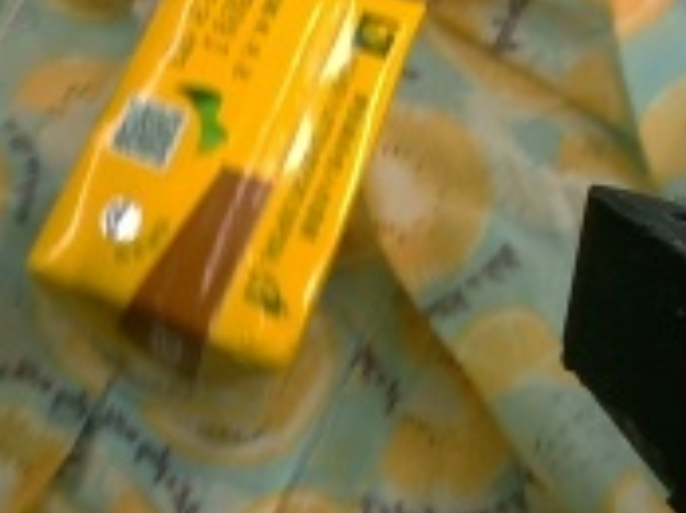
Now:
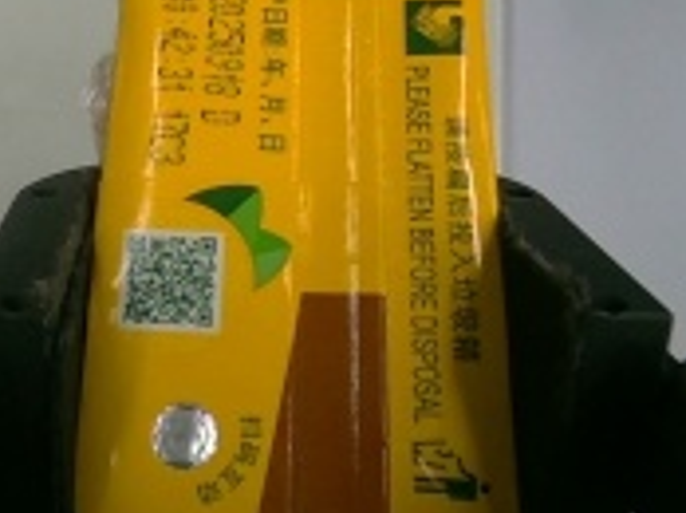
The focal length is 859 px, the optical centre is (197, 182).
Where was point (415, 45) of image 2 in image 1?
moved
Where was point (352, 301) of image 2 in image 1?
moved
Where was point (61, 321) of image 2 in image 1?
on the gripper
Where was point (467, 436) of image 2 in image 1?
moved
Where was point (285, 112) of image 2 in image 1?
moved
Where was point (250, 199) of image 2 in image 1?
moved
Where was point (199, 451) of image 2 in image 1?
moved
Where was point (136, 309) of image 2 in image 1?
moved
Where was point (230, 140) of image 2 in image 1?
moved
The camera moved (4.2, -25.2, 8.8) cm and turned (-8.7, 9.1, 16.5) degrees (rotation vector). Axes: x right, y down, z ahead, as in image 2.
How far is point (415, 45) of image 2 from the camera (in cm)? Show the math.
In image 1: it moved, so can't triangulate
Depth by eye: about 9.5 cm
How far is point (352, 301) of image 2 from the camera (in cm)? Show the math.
In image 1: it moved, so can't triangulate
Depth by eye: about 8.5 cm
